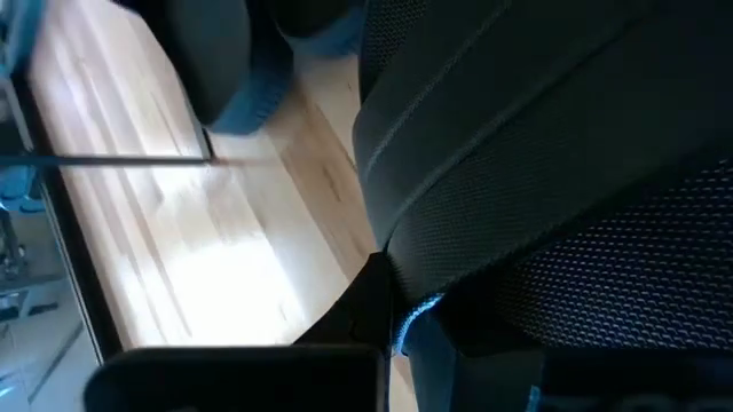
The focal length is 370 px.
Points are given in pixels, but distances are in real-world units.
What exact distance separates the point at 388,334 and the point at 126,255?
1.332 feet

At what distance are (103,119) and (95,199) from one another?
0.093 metres

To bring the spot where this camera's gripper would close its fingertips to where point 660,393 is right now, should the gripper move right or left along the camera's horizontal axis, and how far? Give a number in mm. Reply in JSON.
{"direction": "right", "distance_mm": 19}

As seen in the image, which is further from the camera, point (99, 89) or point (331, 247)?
point (99, 89)

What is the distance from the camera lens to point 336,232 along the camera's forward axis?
21.6cm

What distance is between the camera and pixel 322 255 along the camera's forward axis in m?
0.225

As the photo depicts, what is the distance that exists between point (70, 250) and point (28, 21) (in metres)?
0.293

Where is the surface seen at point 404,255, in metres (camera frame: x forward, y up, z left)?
(0.092, -0.011, -0.009)

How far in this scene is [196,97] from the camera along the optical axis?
0.756ft

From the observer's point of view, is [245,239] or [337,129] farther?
[245,239]

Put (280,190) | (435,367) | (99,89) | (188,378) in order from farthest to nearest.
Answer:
1. (99,89)
2. (280,190)
3. (435,367)
4. (188,378)

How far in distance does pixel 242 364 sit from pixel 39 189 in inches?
23.44

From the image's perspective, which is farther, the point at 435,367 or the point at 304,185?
the point at 304,185

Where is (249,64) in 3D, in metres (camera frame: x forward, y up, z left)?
(0.198, 0.078, 0.064)

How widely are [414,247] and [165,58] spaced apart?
12.39 inches

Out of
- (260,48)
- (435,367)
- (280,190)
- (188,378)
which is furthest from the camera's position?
(280,190)

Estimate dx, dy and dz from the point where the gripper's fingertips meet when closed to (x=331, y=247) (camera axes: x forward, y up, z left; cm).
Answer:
(10.9, -0.4, 3.2)

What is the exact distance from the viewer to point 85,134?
1.356 feet

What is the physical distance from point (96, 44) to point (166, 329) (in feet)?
0.980

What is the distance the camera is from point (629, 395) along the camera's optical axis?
3.7 cm

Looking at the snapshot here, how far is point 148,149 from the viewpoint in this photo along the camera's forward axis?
338 mm

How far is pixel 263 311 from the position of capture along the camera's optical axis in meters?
0.262

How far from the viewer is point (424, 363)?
77 millimetres

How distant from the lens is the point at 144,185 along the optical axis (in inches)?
13.61

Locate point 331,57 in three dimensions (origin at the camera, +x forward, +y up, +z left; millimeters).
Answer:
(206, 85, 21)

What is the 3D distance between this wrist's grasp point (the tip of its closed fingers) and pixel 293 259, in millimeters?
143

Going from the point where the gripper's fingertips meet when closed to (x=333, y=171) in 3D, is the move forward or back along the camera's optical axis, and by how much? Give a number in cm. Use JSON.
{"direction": "forward", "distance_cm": 10.3}
